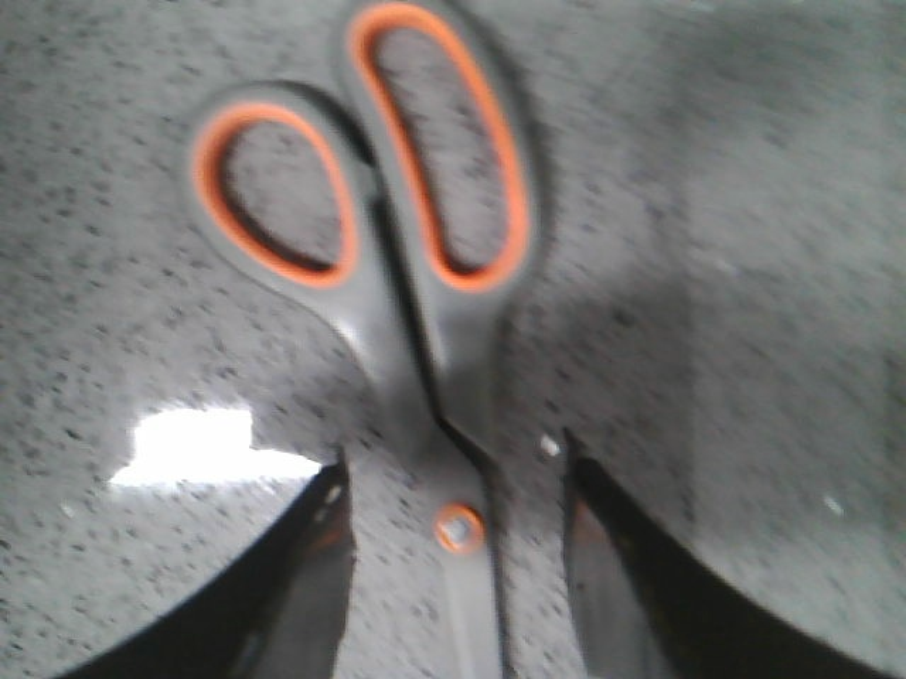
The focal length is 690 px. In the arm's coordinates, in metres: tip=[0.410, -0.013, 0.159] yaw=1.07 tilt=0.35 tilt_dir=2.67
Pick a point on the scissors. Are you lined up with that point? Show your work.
Scissors: pixel (429, 367)
Going straight down, the gripper lands at: (462, 462)
Gap right in the image ≈ -0.007 m
Gap up in the image ≈ 0.023 m
Image right, in the arm's axes = (cos(yaw), sin(yaw)) = (cos(1.07), sin(1.07)) = (0.480, 0.877)
Image up, in the arm's axes = (-sin(yaw), cos(yaw)) = (-0.877, 0.480)
Move = gap right × image right + gap up × image up = -0.007 × (0.480, 0.877) + 0.023 × (-0.877, 0.480) = (-0.024, 0.005) m
Target = tip + move = (0.410, -0.013) + (-0.024, 0.005) = (0.386, -0.008) m
Distance to move = √((-0.024)² + 0.005²) = 0.025 m
Lined up (within 0.02 m)? 0.025 ≥ 0.02, so no
